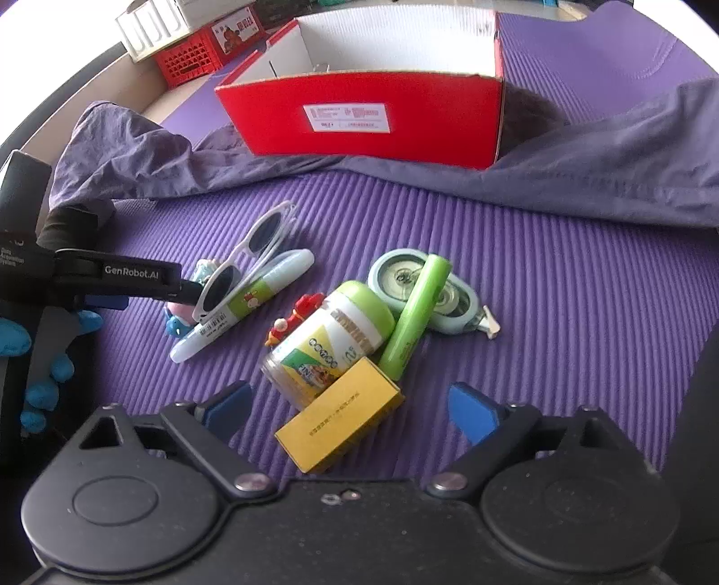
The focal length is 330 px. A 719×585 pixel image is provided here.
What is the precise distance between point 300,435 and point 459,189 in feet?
0.756

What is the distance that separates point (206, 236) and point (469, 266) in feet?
0.849

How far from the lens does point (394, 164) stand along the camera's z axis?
0.296 m

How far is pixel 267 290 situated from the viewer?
0.252 meters

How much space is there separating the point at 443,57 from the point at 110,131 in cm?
48.0

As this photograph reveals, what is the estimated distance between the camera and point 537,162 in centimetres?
24.0

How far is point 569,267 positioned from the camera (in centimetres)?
22.0

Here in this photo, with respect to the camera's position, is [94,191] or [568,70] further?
[568,70]

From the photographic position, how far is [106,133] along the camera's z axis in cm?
33.9

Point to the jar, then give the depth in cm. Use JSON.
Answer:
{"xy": [333, 337], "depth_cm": 18.9}

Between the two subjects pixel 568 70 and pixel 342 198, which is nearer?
pixel 342 198

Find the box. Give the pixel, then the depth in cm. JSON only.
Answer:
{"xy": [363, 113], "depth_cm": 26.5}

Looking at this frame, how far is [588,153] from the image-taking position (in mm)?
215

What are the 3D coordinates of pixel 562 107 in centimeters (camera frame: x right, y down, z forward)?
(28.0, -26.8, 32.5)

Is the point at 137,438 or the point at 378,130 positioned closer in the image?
the point at 137,438

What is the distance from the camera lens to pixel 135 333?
0.930ft

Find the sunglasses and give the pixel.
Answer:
(252,265)

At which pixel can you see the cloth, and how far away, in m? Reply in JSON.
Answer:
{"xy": [606, 172], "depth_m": 0.210}

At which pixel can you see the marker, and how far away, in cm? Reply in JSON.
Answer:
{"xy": [242, 311], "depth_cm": 24.9}

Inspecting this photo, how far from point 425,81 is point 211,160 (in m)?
0.277

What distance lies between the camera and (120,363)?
270mm

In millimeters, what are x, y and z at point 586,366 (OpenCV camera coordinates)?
(157, 40, 184)

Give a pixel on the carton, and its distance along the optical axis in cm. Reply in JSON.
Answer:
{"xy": [337, 418], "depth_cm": 17.6}
